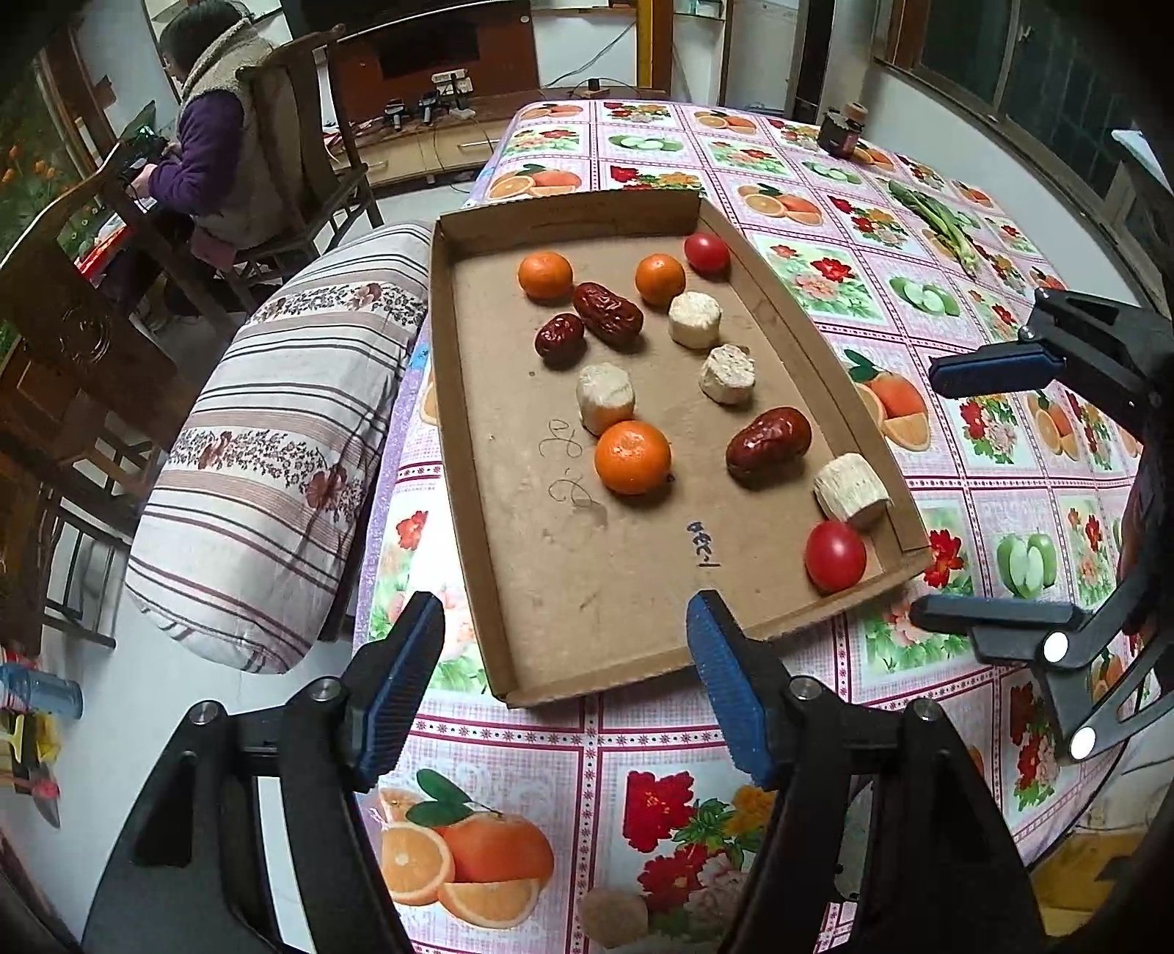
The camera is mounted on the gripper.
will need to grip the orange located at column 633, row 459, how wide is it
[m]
roughly 0.034 m
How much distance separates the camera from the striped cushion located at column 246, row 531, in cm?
roughly 38.8 cm
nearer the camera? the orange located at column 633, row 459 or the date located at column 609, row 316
the orange
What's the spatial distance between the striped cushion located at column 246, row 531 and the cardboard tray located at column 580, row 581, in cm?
roughly 39.0 cm
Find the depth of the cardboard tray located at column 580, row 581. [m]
roughly 0.196 m
